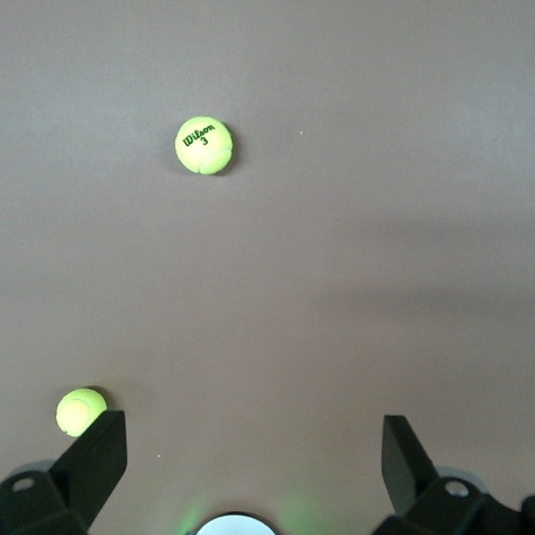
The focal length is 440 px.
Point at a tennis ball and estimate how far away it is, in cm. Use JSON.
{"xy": [202, 145], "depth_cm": 51.3}
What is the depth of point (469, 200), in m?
0.581
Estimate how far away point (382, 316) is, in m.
0.621
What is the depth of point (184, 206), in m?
0.592
